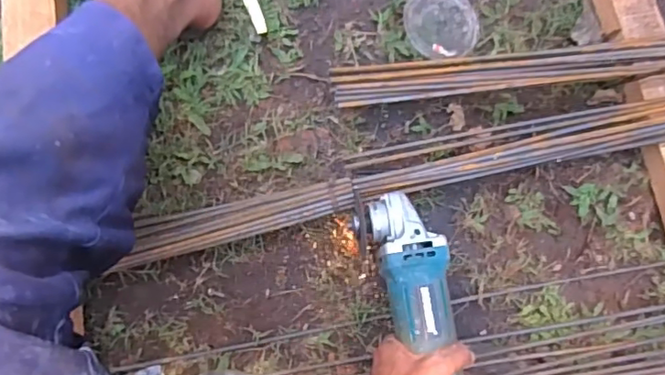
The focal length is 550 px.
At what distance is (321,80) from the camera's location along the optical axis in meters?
0.656

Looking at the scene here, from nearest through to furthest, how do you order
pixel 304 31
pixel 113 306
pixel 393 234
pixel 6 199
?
pixel 6 199, pixel 393 234, pixel 113 306, pixel 304 31

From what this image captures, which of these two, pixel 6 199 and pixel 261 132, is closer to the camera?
pixel 6 199

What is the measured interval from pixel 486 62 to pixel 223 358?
435 mm

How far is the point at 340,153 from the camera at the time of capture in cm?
62.9

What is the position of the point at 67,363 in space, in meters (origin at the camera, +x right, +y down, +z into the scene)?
(-0.149, 0.100, 0.311)

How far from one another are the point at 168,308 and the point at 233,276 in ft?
0.253

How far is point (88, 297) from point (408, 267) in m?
0.338

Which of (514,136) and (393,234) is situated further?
(514,136)

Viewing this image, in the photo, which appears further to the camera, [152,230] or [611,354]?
[611,354]

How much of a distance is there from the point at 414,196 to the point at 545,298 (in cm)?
19.3

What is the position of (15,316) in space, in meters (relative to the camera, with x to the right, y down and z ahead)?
(-0.164, 0.067, 0.287)

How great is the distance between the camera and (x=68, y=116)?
378 mm

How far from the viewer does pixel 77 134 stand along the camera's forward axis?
1.240 ft

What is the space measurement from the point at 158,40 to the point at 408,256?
12.26 inches

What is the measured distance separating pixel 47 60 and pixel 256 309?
313 millimetres

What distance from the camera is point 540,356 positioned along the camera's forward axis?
600 mm

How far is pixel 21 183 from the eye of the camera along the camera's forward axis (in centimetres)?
32.4

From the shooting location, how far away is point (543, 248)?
63.6 cm

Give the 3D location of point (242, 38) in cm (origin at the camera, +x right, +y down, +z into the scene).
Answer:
(-10.1, -16.7, 64.8)

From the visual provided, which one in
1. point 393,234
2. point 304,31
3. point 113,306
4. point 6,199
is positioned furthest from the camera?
point 304,31

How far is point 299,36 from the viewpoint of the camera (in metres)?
0.659

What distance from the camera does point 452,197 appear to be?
2.060 ft
